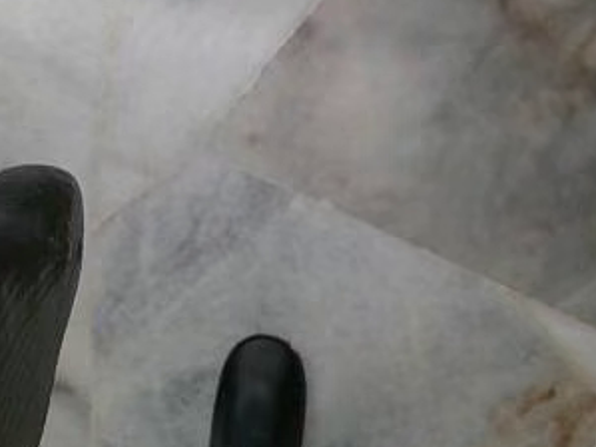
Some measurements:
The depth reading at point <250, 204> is 70.8 cm.
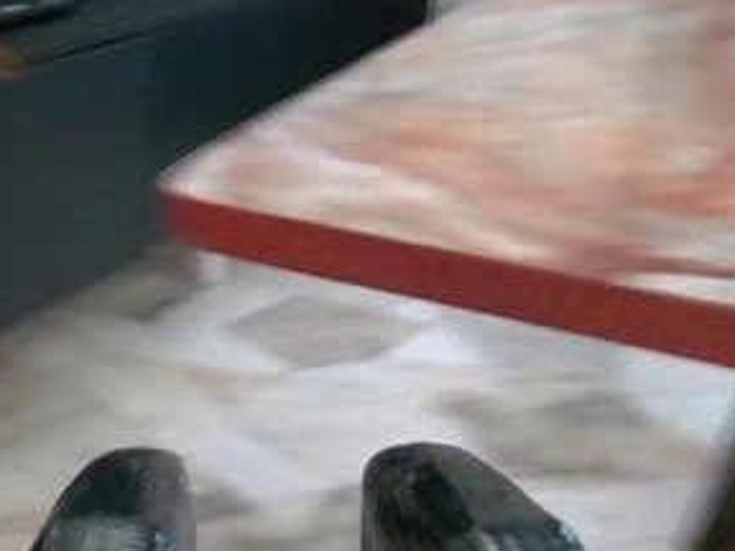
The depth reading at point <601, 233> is 35.0 cm.
